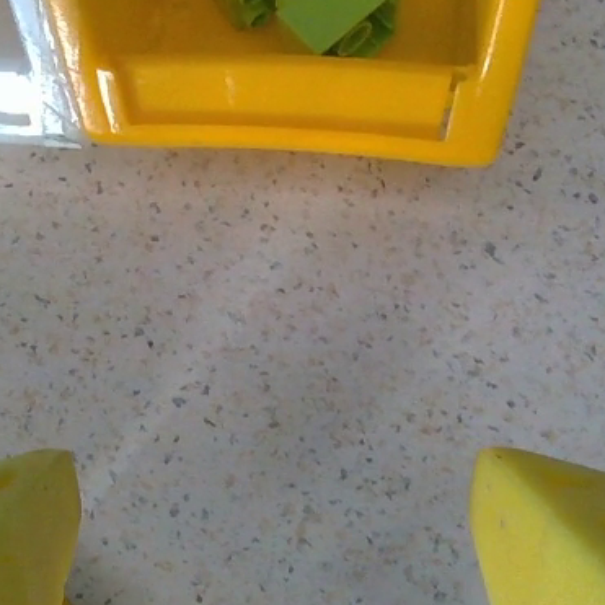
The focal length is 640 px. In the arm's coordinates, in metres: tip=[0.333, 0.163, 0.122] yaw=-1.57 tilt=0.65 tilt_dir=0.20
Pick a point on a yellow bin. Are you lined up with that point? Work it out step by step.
Yellow bin: at (278, 101)
Where the gripper would land, going straight down: (323, 418)
Offset right in the picture ≈ -0.007 m
Offset up in the picture ≈ 0.089 m
Picture right, in the arm's axes = (cos(yaw), sin(yaw)) = (cos(-1.57), sin(-1.57)) = (0.001, -1.000)
Picture up, in the arm's axes = (-sin(yaw), cos(yaw)) = (1.000, 0.001)
Move = offset right · picture right + offset up · picture up = -0.007 · (0.001, -1.000) + 0.089 · (1.000, 0.001) = (0.089, 0.007) m
New position = tip + move = (0.333, 0.163) + (0.089, 0.007) = (0.422, 0.170) m
Distance to move = √(0.089² + 0.007²) = 0.089 m
Lined up (within 0.02 m)? 0.089 ≥ 0.02, so no
